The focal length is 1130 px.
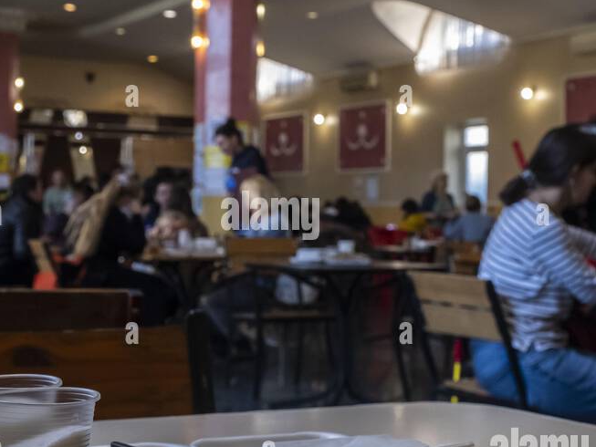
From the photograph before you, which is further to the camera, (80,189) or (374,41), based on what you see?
(374,41)

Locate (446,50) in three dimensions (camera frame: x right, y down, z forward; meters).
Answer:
(2.21, -2.56, 16.88)

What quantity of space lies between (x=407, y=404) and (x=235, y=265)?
15.7 feet

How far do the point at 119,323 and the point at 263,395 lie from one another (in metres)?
3.53

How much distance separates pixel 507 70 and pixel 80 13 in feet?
21.0

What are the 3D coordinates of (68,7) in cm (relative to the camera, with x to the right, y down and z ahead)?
(-336, -316, 1654)

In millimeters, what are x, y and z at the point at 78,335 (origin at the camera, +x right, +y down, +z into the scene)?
(-323, 165, 1647)

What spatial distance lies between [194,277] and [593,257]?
356cm

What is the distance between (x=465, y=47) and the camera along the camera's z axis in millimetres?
16543

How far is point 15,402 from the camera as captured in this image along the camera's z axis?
0.85m

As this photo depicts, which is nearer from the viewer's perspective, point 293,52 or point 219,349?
point 219,349

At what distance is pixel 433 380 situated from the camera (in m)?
3.70

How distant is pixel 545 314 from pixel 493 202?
13395 millimetres

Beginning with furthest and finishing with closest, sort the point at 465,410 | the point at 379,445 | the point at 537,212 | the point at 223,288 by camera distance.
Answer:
the point at 223,288 → the point at 537,212 → the point at 465,410 → the point at 379,445

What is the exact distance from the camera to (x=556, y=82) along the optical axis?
49.6ft

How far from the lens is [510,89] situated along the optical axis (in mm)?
15902

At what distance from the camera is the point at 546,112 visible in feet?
50.2

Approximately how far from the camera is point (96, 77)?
21.4 meters

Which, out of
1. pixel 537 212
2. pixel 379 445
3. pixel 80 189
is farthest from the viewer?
pixel 80 189

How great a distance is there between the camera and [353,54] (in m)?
18.3

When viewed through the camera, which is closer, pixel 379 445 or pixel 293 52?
pixel 379 445

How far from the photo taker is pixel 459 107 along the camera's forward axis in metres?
16.8

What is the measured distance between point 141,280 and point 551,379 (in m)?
3.18
